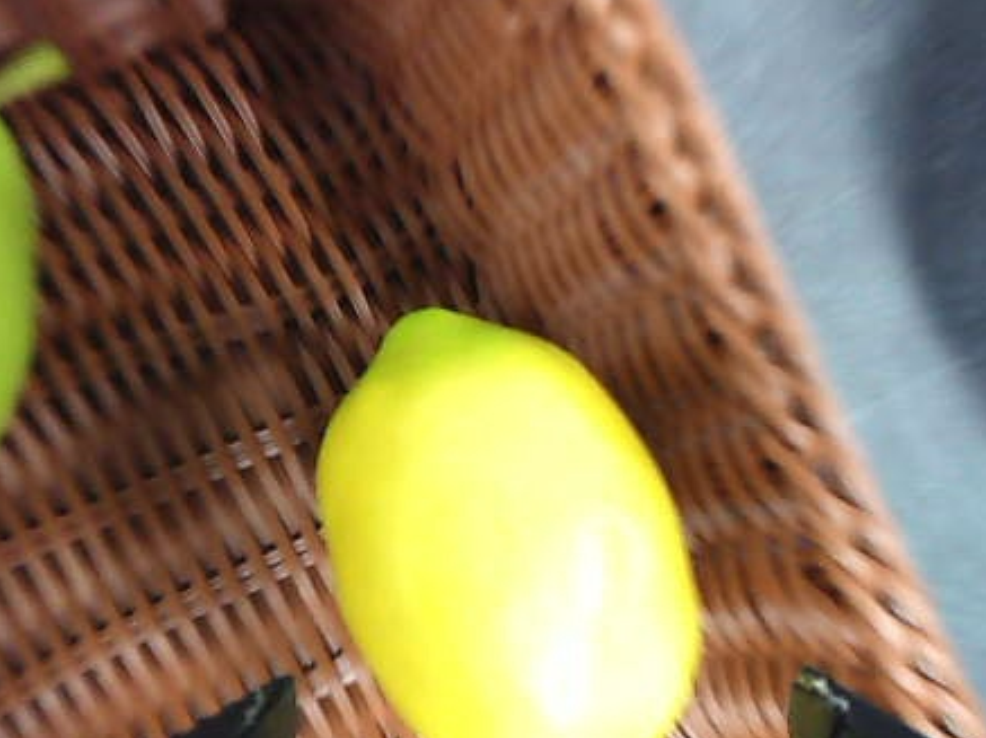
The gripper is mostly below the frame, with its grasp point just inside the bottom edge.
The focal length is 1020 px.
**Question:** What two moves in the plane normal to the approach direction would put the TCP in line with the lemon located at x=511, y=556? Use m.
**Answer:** Go 0.005 m left and 0.012 m up.

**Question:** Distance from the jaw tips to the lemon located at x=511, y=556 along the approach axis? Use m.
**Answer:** I'd say 0.021 m.

